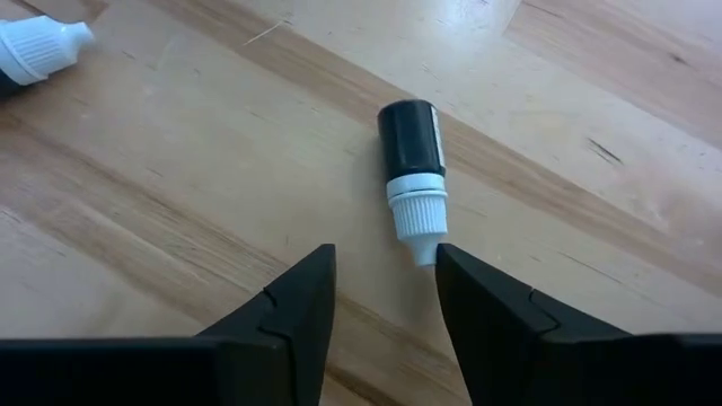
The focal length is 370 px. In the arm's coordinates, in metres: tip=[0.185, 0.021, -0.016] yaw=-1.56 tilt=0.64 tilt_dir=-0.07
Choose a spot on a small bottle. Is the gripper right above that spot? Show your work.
Small bottle: at (412, 169)
Spot straight below the gripper: (393, 265)
Error right in the picture: about 0.003 m
Error up in the picture: about 0.025 m
Picture right, in the arm's axes = (cos(yaw), sin(yaw)) = (cos(-1.56), sin(-1.56)) = (0.011, -1.000)
Picture up, in the arm's axes = (-sin(yaw), cos(yaw)) = (1.000, 0.011)
Move = error right * picture right + error up * picture up = 0.003 * (0.011, -1.000) + 0.025 * (1.000, 0.011) = (0.025, -0.003) m
Goal = tip + move = (0.185, 0.021) + (0.025, -0.003) = (0.210, 0.018) m
Length of the move = sqrt(0.025^2 + (-0.003)^2) = 0.025 m
Lined up (within 0.02 m)? 0.025 >= 0.02, so no
